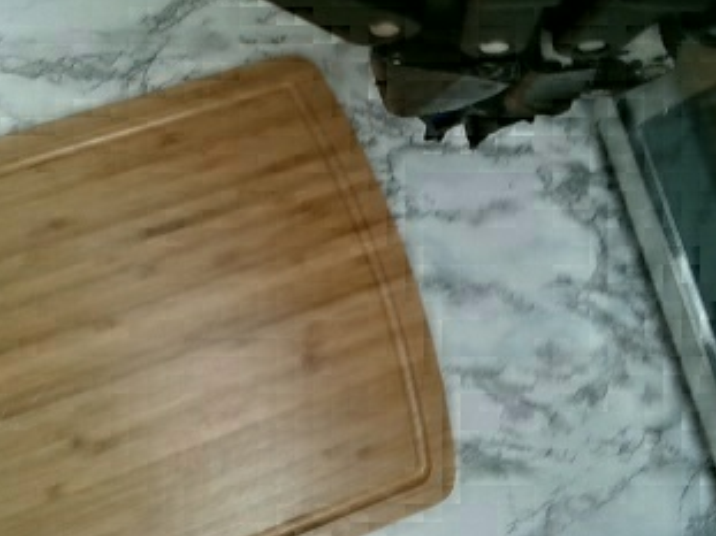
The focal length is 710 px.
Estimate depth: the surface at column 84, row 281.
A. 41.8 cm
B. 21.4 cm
A.

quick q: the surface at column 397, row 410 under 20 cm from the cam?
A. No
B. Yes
A.

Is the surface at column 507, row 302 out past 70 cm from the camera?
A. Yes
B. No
B.

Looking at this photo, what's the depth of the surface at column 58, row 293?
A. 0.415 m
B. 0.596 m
A.

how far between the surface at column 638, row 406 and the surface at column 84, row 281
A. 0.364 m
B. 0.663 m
A.

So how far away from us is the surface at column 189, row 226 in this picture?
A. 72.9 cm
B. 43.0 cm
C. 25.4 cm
B.

